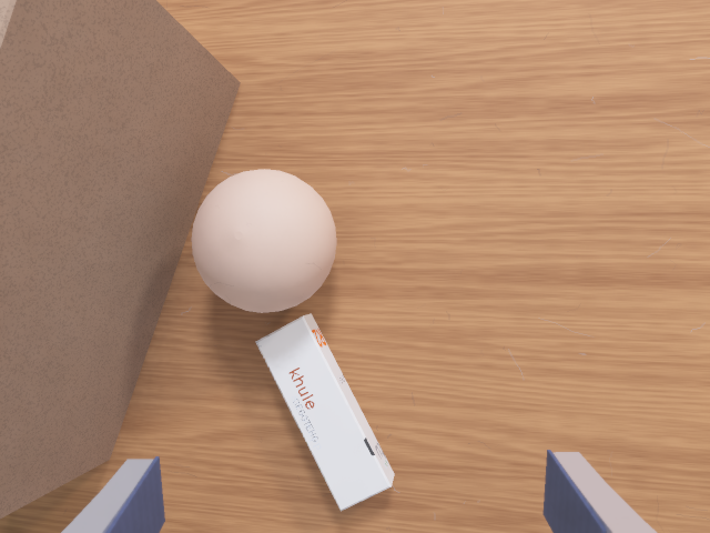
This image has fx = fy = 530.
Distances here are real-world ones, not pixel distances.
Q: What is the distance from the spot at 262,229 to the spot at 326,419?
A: 8.6 cm
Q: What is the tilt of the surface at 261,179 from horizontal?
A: 53 degrees
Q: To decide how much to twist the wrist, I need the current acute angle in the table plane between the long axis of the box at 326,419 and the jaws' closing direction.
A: 63 degrees
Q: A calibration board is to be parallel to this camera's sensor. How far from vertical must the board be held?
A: 81 degrees
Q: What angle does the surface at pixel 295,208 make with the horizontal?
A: 49 degrees
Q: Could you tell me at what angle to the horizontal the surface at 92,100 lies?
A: 90 degrees
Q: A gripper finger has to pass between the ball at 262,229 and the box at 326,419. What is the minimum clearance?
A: 0.7 cm
